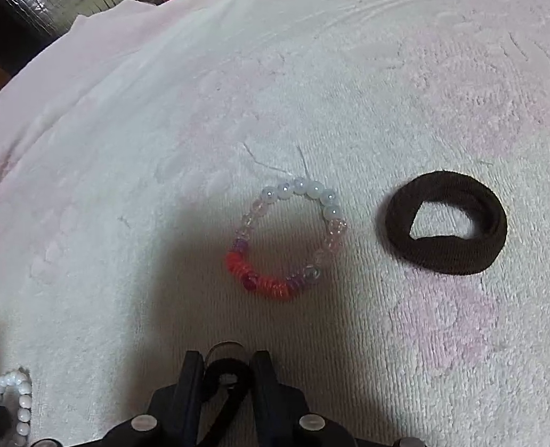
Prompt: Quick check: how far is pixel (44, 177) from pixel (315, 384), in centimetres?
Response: around 33.4 cm

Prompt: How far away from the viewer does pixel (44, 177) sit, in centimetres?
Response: around 28.7 cm

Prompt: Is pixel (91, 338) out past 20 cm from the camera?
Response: no

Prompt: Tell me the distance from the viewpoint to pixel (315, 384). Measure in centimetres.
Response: around 10.6 cm

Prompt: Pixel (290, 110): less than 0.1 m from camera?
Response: no

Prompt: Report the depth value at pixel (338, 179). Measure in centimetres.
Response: around 14.7 cm

